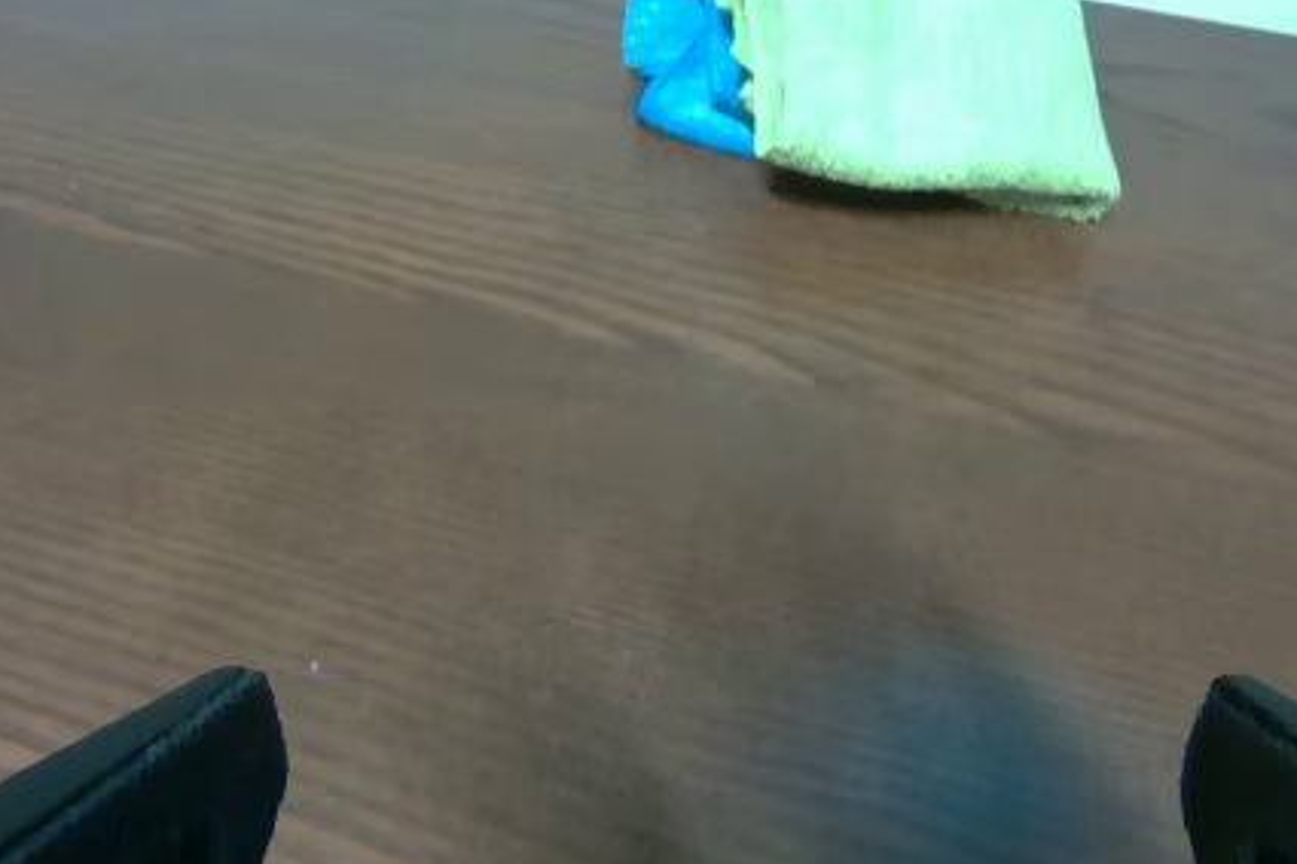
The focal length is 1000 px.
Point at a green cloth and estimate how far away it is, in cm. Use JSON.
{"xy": [910, 47], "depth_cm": 38.2}
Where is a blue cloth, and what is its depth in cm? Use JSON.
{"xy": [672, 22], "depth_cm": 42.7}
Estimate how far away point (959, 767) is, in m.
0.237
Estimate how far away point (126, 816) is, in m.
0.073
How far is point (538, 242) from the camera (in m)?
0.370
